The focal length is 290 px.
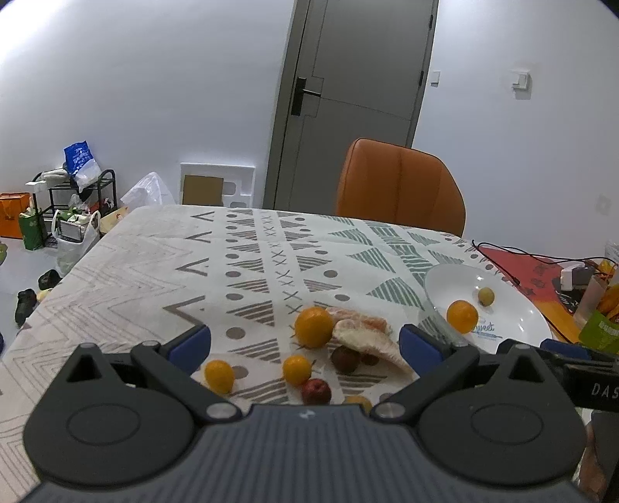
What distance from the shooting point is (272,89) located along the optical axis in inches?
57.03

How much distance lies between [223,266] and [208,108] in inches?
58.13

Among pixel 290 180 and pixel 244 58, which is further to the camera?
pixel 290 180

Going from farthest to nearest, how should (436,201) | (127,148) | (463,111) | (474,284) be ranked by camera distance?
(127,148) > (463,111) > (436,201) > (474,284)

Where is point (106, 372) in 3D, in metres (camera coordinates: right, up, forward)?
(-0.058, -0.033, 0.064)

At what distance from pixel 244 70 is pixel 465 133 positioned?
1255 millimetres

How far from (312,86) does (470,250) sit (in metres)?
1.395

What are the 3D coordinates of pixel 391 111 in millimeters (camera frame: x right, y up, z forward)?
(537, 931, 1598)

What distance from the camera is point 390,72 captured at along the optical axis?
1.471 meters

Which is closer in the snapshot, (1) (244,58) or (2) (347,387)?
(2) (347,387)

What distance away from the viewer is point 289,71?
4.612ft

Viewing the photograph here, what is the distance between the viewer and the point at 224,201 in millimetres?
1703

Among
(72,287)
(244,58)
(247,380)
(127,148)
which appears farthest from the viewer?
(127,148)

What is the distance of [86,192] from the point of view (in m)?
1.393

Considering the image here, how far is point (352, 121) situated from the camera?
1606 millimetres

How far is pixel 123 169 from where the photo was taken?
150.2cm

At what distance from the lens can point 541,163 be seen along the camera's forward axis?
2.525 ft

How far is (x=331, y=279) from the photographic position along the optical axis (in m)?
0.372

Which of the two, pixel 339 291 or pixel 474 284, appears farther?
pixel 474 284

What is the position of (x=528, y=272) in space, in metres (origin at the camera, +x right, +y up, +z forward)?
(0.547, -0.034, 0.556)

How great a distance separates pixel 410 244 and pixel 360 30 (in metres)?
1.575

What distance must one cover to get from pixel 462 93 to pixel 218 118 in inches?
54.49

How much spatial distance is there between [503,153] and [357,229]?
95.2 cm
